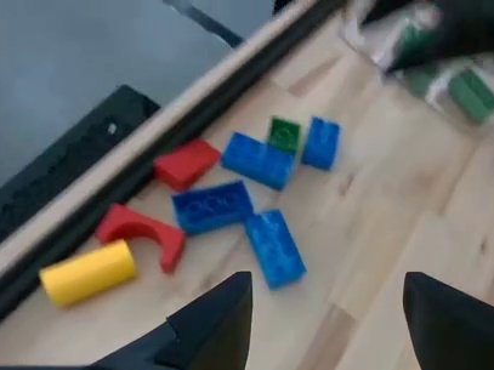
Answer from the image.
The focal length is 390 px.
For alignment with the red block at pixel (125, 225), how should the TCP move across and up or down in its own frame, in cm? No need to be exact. 14cm left, then 5cm down
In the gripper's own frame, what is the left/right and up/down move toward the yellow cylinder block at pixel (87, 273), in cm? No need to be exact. 16cm left, then 8cm down
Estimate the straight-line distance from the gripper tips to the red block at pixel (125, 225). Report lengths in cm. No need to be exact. 24cm
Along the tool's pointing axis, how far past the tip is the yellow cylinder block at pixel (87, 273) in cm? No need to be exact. 16cm
